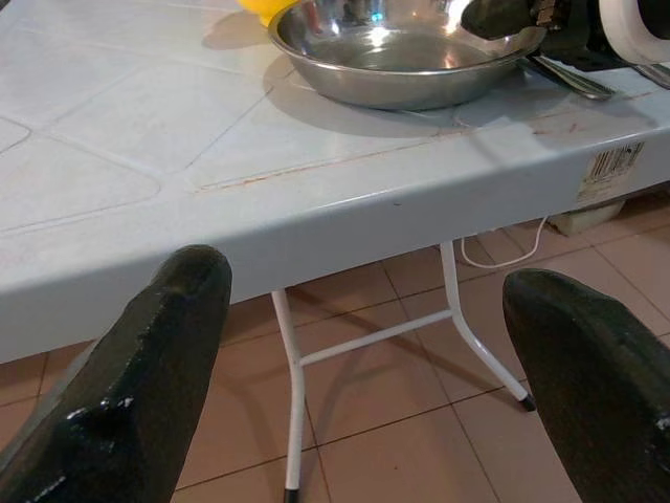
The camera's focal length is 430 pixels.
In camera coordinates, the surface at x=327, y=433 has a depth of 0.84 m.
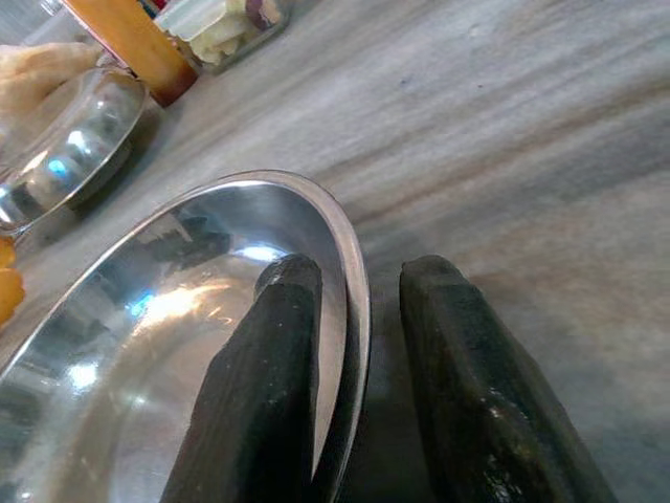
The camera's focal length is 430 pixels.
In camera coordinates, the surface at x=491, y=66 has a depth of 0.16 m.
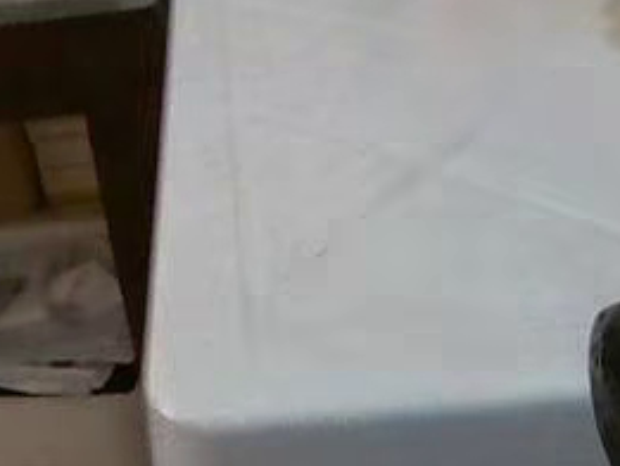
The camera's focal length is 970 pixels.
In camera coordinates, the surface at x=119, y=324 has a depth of 1.05 m.
